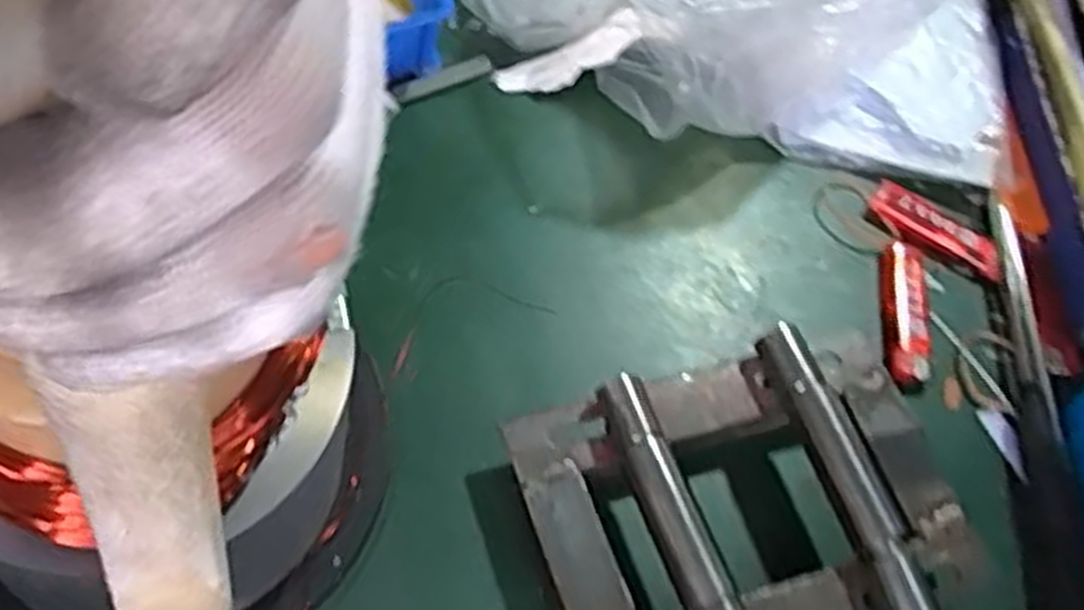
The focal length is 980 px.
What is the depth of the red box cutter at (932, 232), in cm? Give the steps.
Edges: (869, 196), (1000, 267)
Physical span parallel to the image plane ≈ 8.5 cm
Span in the image = √((1000 − 869)² + (267 − 196)²) = 149 px
Depth = focal length × physical span / span in the image = 980 × 8.5 / 149 = 55.9 cm
